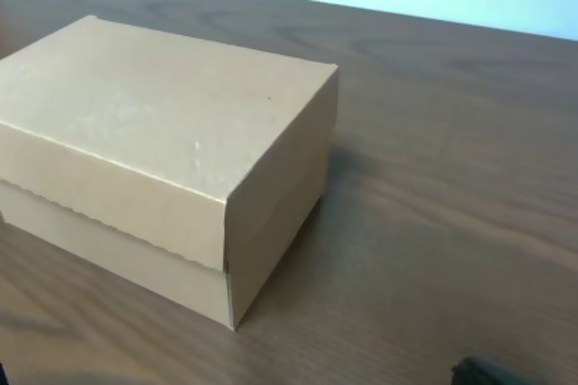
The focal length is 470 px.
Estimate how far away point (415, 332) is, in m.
0.26
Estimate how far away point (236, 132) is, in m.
0.22
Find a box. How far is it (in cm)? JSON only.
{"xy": [142, 136], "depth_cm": 22.5}
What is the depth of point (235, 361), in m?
0.25
